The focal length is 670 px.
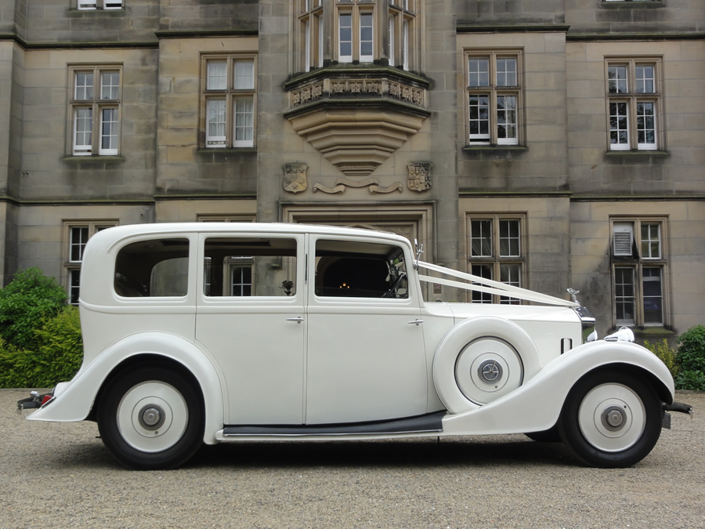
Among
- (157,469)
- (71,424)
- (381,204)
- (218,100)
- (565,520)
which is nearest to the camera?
(565,520)

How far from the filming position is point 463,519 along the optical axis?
12.7 feet

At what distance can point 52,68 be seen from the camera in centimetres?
1361

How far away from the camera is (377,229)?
11281 mm

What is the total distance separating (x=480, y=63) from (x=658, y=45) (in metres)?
3.55

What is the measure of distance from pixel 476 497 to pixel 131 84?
11823 millimetres

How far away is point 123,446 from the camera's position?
16.9ft

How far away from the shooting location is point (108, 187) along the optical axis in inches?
526

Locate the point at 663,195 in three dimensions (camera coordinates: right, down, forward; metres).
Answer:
(5.98, -1.33, 12.88)

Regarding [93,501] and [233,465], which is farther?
[233,465]

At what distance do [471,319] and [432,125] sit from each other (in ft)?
21.4

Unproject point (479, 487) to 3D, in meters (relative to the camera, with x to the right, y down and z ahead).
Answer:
(0.87, 1.53, 4.59)

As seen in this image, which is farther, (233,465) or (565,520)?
(233,465)

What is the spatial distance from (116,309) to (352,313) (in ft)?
6.22

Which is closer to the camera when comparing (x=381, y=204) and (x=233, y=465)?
(x=233, y=465)

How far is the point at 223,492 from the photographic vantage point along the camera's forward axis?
14.6ft

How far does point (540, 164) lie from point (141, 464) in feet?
31.6

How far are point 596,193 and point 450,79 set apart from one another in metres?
3.88

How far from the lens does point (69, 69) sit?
13.7 metres

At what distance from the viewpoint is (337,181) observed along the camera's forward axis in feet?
37.1

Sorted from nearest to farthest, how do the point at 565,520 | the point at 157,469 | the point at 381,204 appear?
the point at 565,520, the point at 157,469, the point at 381,204

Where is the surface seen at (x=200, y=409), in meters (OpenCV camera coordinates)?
(-1.18, 1.13, 5.21)

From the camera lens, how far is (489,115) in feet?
42.5
